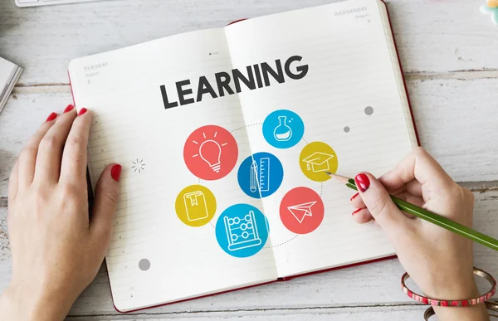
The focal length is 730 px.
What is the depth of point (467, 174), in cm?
61.4
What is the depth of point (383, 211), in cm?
54.9
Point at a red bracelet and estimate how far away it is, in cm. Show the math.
Location: (452, 302)
Edge pixels: (407, 295), (495, 290)
Apparent span = sqrt((495 - 407)^2 + (295 - 290)^2) = 88 px
Real span ≈ 6.7 cm
Distance from the camera = focal length * real span / apparent span = 730 * 6.7 / 88 = 55.6 cm
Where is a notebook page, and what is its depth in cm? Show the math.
Location: (162, 168)
Edge pixels: (144, 44), (182, 298)
Apparent span = sqrt((182 - 144)^2 + (298 - 44)^2) = 257 px
Real span ≈ 21.1 cm
Distance from the camera = focal length * real span / apparent span = 730 * 21.1 / 257 = 59.9 cm
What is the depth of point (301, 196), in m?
0.599
